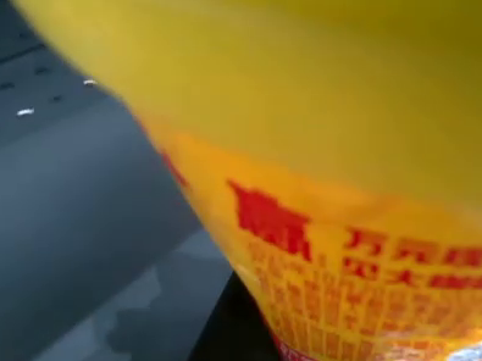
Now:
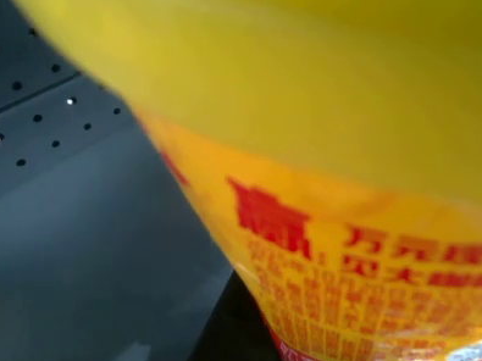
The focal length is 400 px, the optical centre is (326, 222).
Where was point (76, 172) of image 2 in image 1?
[4, 174]
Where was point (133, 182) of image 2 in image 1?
[70, 183]
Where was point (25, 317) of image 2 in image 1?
out of view
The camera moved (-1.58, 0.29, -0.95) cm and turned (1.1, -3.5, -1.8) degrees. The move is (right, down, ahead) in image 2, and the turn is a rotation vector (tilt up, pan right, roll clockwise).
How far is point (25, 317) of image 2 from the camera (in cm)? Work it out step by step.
Same point in image 1: out of view, so can't triangulate
Depth ≈ 22.2 cm
